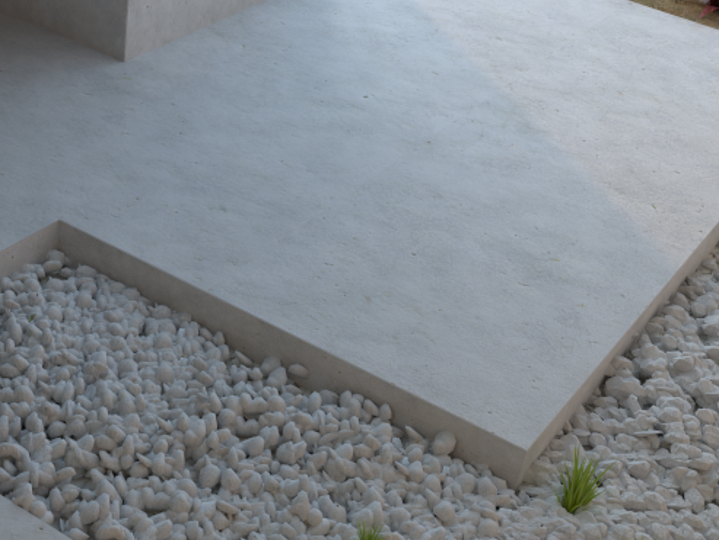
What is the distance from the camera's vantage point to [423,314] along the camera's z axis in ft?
9.33

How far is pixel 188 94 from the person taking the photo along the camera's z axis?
3581 mm

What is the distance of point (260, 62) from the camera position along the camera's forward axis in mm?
3836

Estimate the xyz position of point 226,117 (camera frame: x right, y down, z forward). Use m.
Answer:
(-0.36, -0.41, 3.50)

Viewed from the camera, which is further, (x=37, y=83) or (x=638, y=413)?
(x=37, y=83)

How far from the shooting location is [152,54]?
148 inches

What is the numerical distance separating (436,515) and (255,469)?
0.36 m

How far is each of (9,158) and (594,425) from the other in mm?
1530

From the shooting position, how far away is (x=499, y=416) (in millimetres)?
2580

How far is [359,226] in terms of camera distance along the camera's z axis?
3.12 metres

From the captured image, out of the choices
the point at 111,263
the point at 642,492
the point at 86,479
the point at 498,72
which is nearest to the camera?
the point at 86,479

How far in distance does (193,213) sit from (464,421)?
2.91 ft

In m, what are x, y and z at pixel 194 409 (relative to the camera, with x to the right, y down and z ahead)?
(-0.33, 0.28, 2.55)

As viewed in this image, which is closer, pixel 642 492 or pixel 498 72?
pixel 642 492

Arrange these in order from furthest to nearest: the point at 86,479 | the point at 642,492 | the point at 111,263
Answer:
the point at 111,263 > the point at 642,492 > the point at 86,479

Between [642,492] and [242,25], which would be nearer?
[642,492]

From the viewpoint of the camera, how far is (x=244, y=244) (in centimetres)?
297

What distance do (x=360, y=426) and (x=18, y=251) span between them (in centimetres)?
89

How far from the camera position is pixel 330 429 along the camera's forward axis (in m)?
2.54

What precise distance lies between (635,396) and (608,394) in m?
0.08

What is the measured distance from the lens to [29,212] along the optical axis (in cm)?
293

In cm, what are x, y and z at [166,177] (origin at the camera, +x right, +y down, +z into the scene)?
(-48, -23, 317)

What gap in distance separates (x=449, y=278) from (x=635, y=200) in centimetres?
73
